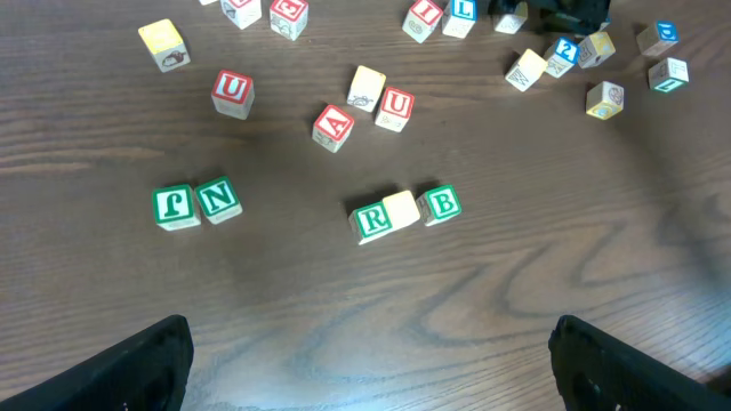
Sharing only one half of the picture, right or left, which half would mostly show the red-faced cube located at <232, 95>?
Answer: Left.
If the image were displayed upside down on a monitor, which of the red-faced cube located at <232, 95> or the green cube located at <219, 201> would a viewer see further up the screen?
Answer: The green cube.
